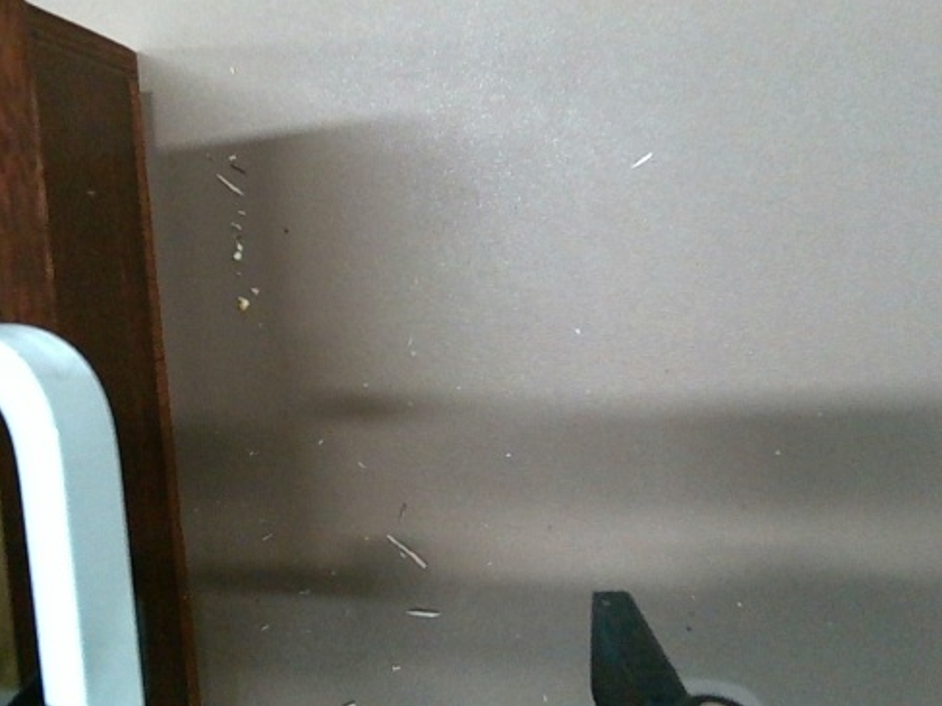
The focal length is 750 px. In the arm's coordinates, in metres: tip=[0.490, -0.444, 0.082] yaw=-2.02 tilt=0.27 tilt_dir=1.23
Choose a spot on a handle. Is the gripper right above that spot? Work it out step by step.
Handle: pixel (49, 395)
Spot straight below the gripper: (469, 476)
Gap right in the picture: about -0.026 m
Gap up in the picture: about 0.060 m
Picture right, in the arm's axes = (cos(yaw), sin(yaw)) = (cos(-2.02), sin(-2.02)) = (-0.434, -0.901)
Picture up, in the arm's axes = (-sin(yaw), cos(yaw)) = (0.901, -0.434)
Move = gap right * picture right + gap up * picture up = -0.026 * (-0.434, -0.901) + 0.060 * (0.901, -0.434) = (0.065, -0.003) m
New position = tip + move = (0.490, -0.444) + (0.065, -0.003) = (0.555, -0.447) m
Length of the move = sqrt(0.065^2 + (-0.003)^2) = 0.065 m
Lined up (within 0.02 m)? 0.065 >= 0.02, so no
